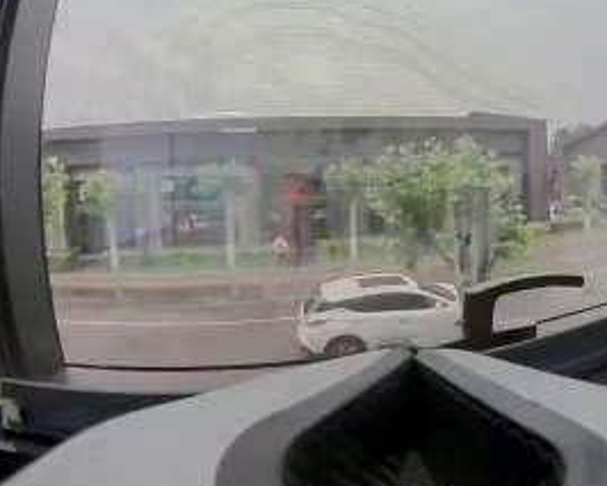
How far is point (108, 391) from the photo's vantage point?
0.762 ft

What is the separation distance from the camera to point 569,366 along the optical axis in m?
0.227

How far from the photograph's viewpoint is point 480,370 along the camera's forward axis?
3.57 inches

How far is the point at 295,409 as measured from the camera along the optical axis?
8.5 cm

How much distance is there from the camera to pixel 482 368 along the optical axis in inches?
3.61

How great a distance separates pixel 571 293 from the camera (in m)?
0.267

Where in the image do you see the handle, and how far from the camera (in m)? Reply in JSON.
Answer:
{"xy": [480, 309], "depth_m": 0.264}

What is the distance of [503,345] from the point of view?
0.803ft
